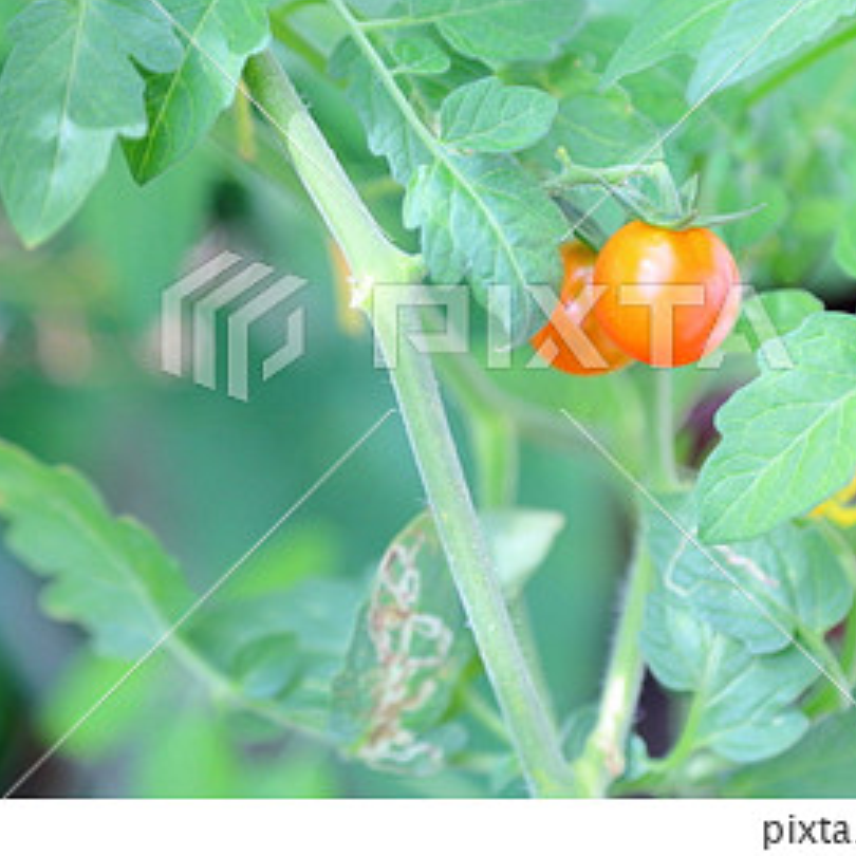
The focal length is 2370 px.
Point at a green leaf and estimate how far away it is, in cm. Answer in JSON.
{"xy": [204, 39], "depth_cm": 40.3}
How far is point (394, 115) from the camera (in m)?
0.416
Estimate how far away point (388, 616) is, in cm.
47.0
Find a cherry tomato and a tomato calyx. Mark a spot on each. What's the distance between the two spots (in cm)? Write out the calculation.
Cherry tomato: at (667, 293), depth ≈ 40.3 cm
Tomato calyx: at (645, 194), depth ≈ 41.4 cm
Gap across the image ≈ 1.8 cm
Depth gap = 41.4 − 40.3 = 1.1 cm
Straight-line distance = √(gap across the image² + depth gap²) = √(1.8² + 1.1²) = 2.1 cm
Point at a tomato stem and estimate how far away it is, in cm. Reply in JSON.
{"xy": [423, 429], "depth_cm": 40.8}
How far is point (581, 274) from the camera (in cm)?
42.6
